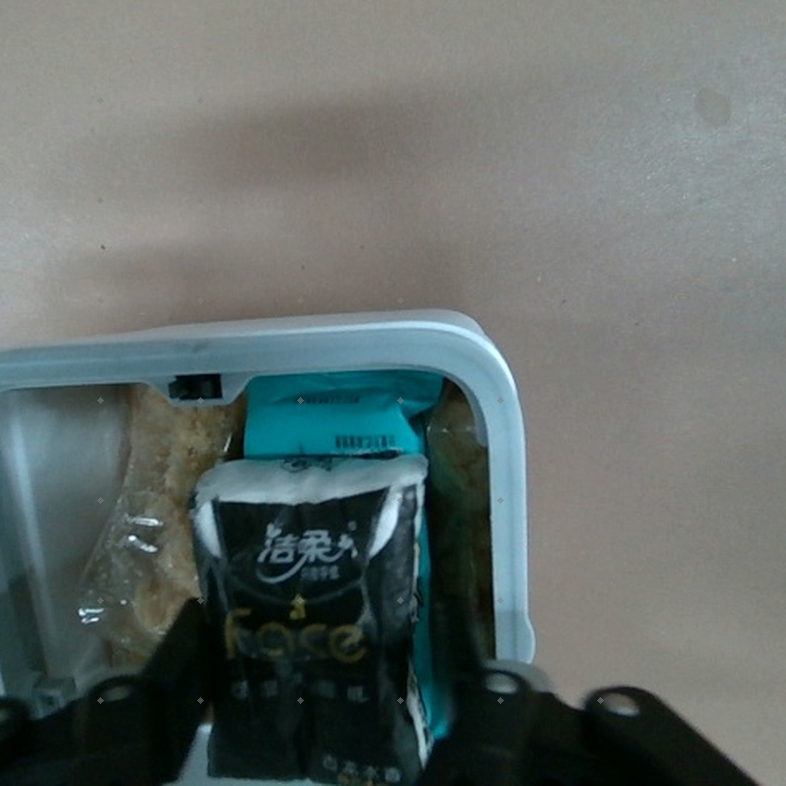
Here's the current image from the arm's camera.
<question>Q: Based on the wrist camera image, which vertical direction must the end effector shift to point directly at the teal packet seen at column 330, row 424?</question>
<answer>Up.</answer>
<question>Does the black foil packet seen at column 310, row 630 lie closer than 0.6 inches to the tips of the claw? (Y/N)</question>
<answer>N.</answer>
